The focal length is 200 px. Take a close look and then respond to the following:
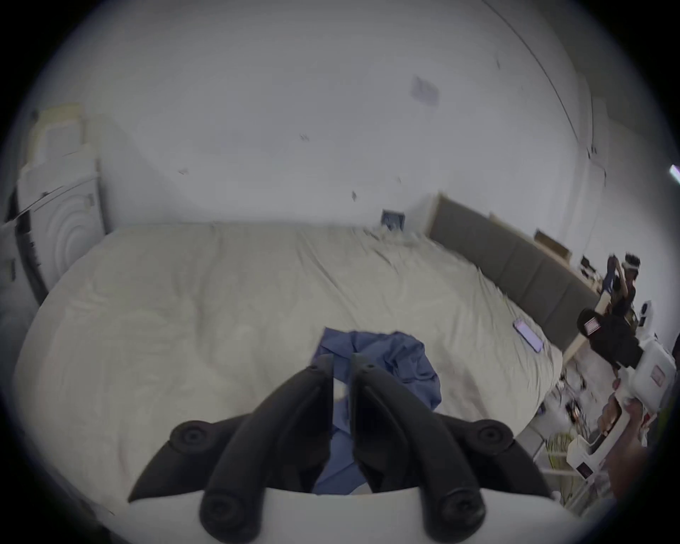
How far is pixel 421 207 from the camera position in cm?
130.6

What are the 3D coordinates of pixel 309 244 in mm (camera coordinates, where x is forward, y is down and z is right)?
(830, -119, -130)

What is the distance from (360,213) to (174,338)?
3.710 feet

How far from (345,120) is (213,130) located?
2.277 feet

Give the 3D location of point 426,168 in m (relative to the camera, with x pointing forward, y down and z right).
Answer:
(1.154, -0.695, 0.574)

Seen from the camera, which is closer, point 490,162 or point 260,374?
point 260,374

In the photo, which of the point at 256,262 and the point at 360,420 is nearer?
the point at 360,420

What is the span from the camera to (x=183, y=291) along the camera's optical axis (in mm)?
434

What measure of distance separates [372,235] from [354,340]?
2.511ft

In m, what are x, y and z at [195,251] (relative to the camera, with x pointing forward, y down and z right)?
(0.609, -0.077, -0.524)

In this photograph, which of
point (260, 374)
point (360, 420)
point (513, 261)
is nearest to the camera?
point (360, 420)

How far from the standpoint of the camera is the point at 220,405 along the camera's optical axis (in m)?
0.25

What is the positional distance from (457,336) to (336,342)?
37.0 centimetres

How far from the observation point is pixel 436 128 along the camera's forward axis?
39.54 inches

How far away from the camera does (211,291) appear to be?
46.7 cm

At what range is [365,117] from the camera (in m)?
0.89

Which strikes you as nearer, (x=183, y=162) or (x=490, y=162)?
(x=183, y=162)

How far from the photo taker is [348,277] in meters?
0.67

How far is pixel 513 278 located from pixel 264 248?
3.617ft

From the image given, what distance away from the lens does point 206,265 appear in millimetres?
555

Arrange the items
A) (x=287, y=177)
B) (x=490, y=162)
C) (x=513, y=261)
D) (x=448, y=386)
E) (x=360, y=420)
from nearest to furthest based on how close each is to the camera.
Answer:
(x=360, y=420) < (x=448, y=386) < (x=513, y=261) < (x=287, y=177) < (x=490, y=162)

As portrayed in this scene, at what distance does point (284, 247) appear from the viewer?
0.76 meters

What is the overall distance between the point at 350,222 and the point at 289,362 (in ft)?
3.28
